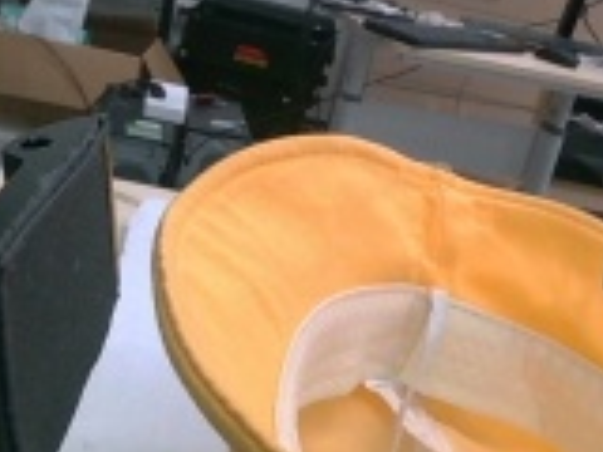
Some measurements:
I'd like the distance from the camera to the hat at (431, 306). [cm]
25.7 cm.
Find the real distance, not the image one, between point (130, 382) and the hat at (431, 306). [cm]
12.9 cm.
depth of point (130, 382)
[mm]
322 mm.
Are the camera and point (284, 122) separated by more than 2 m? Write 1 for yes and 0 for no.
1
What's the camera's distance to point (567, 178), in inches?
102.6 in.
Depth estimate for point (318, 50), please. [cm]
288.6 cm.
